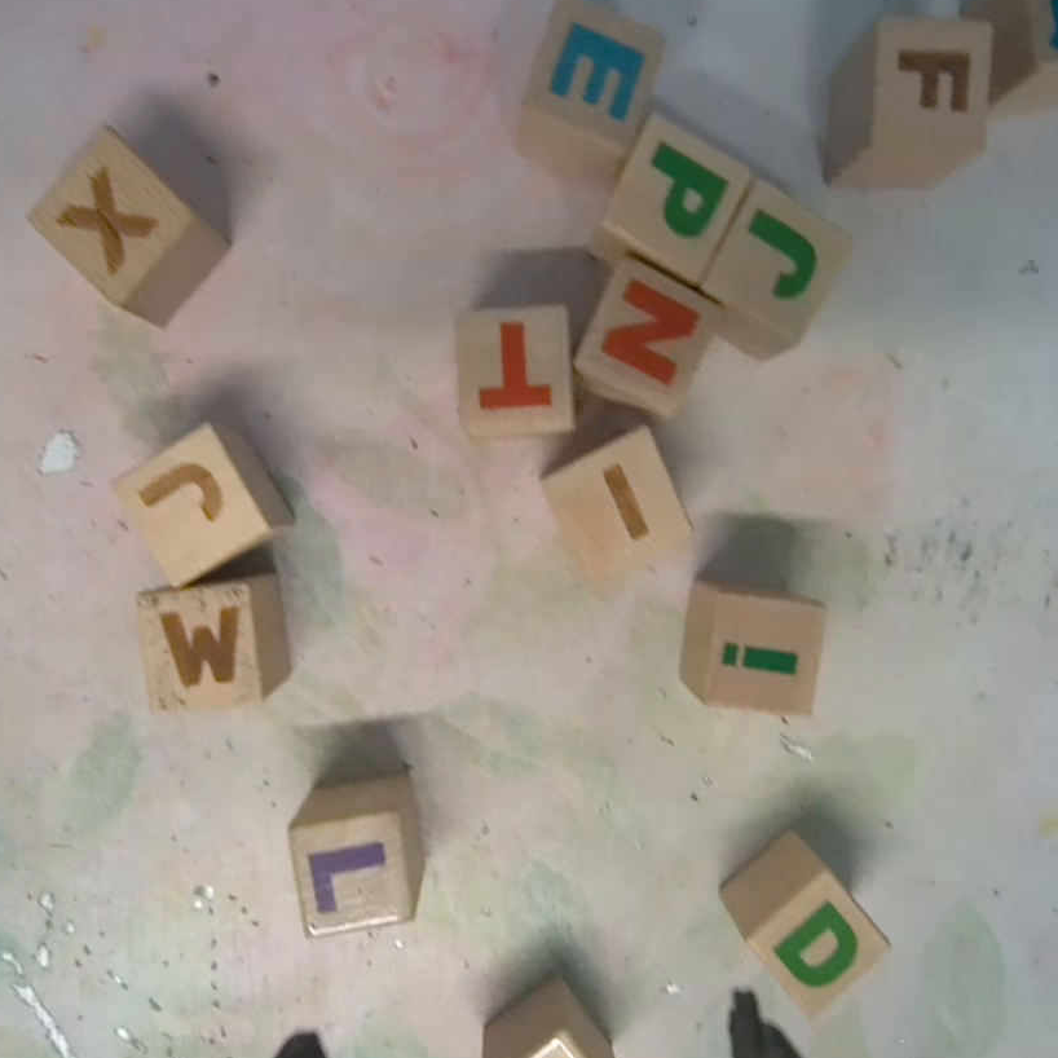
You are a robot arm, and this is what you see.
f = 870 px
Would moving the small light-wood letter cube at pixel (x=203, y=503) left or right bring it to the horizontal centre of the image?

right

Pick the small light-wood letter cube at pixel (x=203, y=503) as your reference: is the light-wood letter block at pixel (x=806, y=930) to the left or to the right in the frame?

right

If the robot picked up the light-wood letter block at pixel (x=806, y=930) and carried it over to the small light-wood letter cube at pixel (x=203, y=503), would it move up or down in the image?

up

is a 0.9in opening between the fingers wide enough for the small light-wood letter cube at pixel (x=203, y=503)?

no

